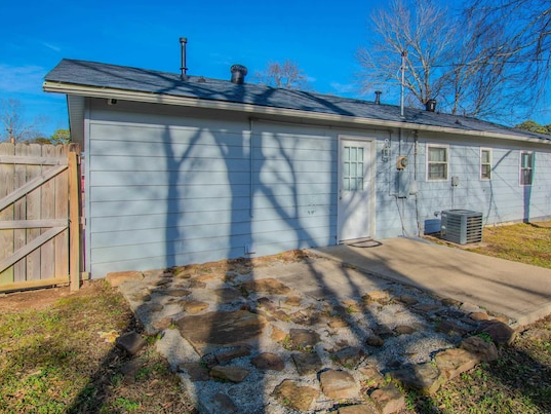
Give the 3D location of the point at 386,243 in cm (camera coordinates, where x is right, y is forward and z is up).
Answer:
(204, 658, -68)

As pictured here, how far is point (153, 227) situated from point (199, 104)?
1.74 m

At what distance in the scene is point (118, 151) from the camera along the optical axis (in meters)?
4.62

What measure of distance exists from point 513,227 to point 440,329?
26.0 feet

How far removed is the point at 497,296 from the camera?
3713 mm

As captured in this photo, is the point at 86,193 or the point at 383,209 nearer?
the point at 86,193

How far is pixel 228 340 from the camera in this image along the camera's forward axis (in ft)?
9.21

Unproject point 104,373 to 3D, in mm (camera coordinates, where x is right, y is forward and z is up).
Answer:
(-1136, 2480, -1105)

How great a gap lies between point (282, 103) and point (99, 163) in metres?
2.90

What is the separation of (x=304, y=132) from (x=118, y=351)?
4.33 metres

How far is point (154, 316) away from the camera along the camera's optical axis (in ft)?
10.9

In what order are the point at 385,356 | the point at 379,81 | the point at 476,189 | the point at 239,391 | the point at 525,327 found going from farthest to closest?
the point at 379,81 → the point at 476,189 → the point at 525,327 → the point at 385,356 → the point at 239,391

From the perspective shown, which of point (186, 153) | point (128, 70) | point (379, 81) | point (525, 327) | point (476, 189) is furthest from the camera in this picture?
point (379, 81)

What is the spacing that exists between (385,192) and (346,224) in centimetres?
115

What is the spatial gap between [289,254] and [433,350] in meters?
3.36

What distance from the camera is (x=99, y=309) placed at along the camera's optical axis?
366 centimetres

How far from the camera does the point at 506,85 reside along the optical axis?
6368 millimetres

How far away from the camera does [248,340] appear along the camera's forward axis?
280 cm

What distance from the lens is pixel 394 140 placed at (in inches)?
282

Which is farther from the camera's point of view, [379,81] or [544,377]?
[379,81]

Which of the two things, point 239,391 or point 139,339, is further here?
point 139,339

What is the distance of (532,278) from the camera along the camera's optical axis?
170 inches

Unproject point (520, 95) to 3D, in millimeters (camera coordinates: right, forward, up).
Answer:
(4026, 5758, 1835)
